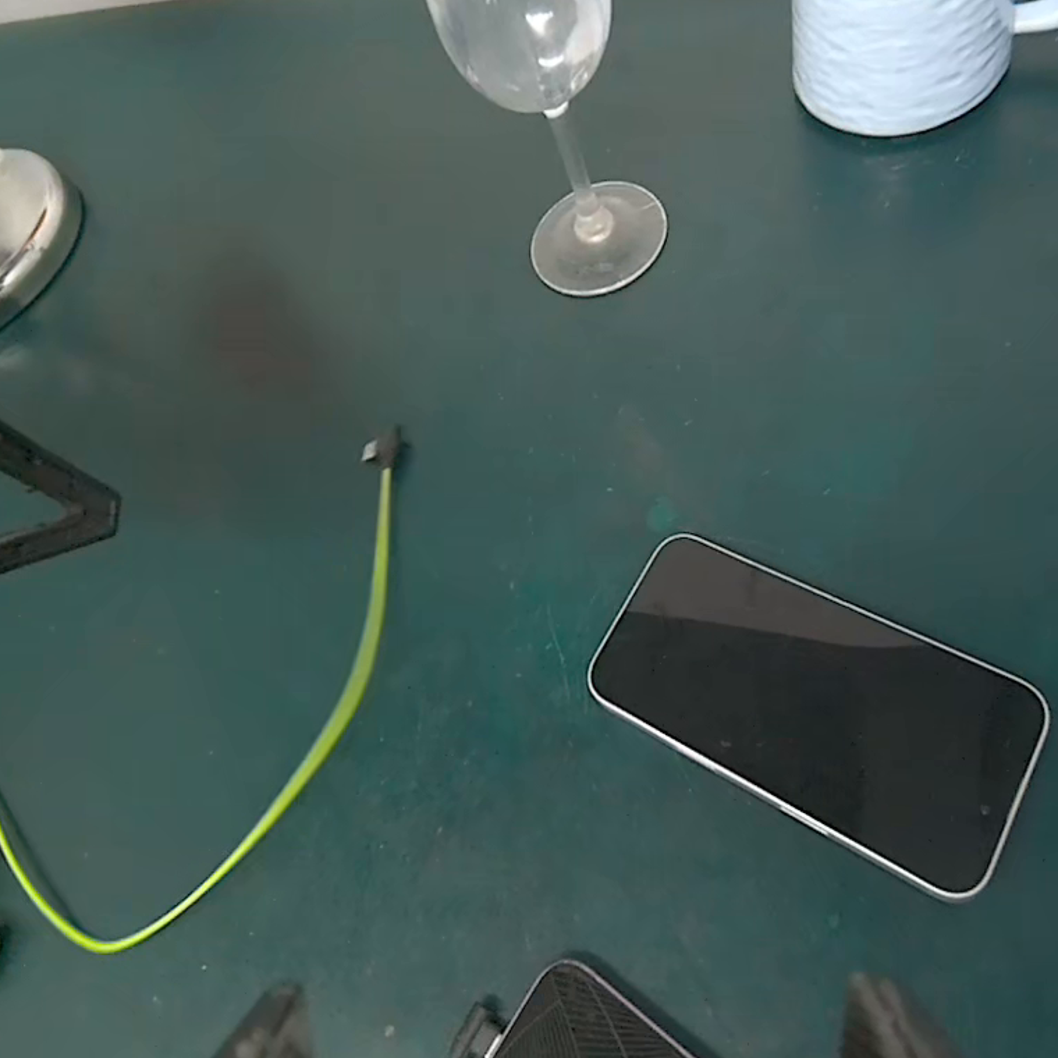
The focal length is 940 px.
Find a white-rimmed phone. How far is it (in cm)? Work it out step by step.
Pixel: (854, 720)
Opposite edges: (772, 802), (874, 615)
Apparent size = √((874 - 772)² + (802 - 615)²) = 213 px
Real size ≈ 7.3 cm
Depth = focal length × real size / apparent size = 940 × 7.3 / 213 = 32.2 cm
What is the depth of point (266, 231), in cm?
54.5
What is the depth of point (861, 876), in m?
0.301
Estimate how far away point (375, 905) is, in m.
0.337
